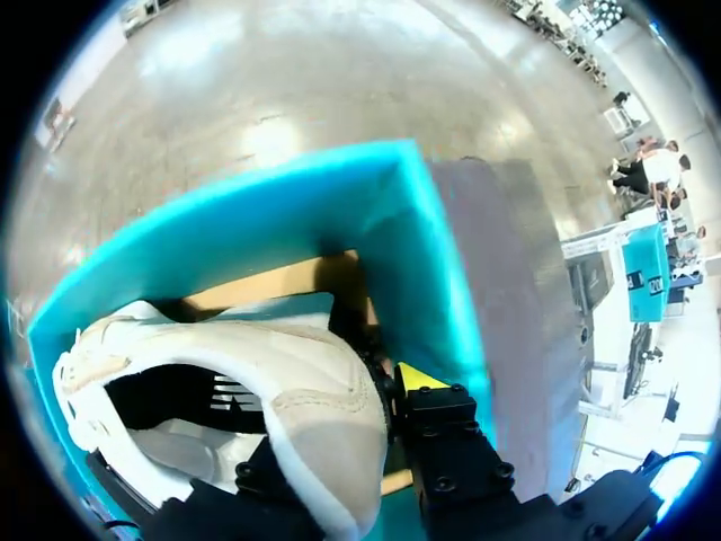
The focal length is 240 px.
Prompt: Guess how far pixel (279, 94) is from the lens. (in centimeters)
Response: ~100.1 cm

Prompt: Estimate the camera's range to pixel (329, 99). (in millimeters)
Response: ~1068 mm

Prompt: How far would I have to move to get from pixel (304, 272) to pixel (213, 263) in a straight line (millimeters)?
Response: ~87 mm

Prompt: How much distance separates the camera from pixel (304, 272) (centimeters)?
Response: ~20.1 cm

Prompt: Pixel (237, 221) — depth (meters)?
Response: ~0.088 m

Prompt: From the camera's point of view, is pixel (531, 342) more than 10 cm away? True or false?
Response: true

